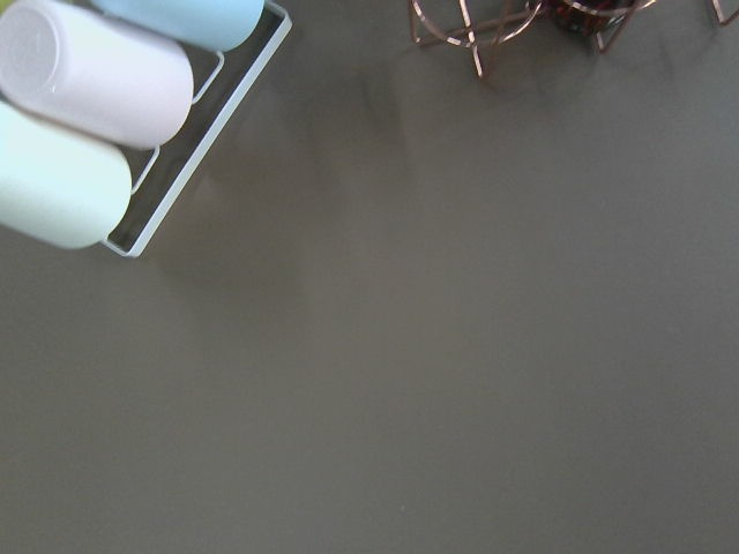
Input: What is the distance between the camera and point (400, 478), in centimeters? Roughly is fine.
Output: 39 cm
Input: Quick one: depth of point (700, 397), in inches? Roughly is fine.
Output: 15 in
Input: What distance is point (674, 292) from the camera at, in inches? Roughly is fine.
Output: 15 in
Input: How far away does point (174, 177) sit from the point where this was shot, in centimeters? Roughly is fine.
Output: 42 cm
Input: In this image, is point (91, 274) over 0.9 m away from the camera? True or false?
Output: false
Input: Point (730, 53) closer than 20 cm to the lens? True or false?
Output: false
